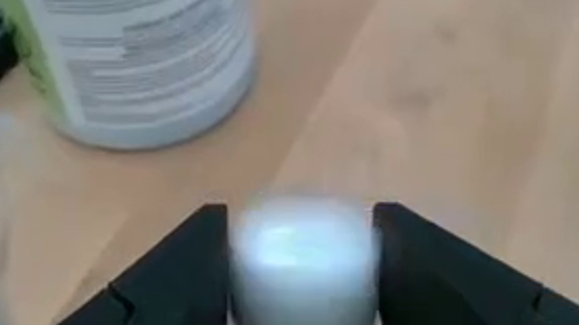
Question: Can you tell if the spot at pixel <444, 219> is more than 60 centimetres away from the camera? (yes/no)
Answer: no

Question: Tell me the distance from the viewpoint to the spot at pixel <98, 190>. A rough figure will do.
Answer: approximately 28 centimetres

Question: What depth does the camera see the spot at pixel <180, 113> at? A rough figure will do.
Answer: approximately 28 centimetres

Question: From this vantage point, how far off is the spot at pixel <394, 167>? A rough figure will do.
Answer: approximately 28 centimetres

